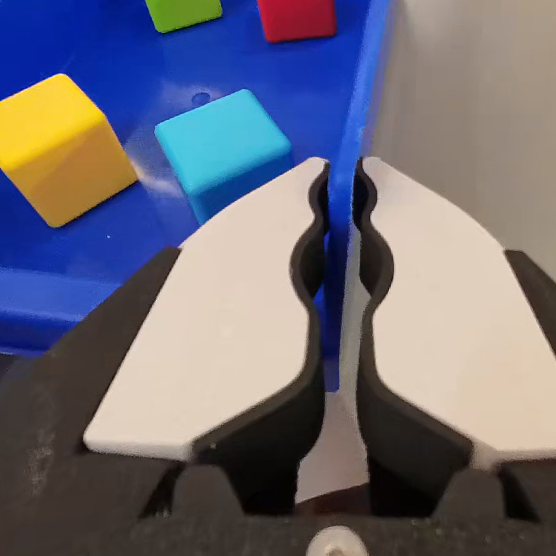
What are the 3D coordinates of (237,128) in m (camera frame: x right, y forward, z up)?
(-0.015, 0.192, 0.057)

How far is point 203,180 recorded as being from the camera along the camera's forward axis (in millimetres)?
184

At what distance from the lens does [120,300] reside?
8.8cm

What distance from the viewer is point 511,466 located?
0.063m

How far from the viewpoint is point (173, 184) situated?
0.786 ft

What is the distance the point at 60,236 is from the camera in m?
0.238

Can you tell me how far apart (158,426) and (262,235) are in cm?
4.0

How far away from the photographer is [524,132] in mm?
232

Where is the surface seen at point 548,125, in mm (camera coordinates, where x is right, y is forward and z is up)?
(132, 231, 75)

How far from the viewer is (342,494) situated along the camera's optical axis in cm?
17.8

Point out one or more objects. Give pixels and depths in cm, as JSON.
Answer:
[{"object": "yellow cube", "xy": [53, 148], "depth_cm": 20.8}, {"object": "light blue cube", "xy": [224, 148], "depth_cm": 18.9}]

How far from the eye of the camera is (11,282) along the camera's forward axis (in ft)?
0.529
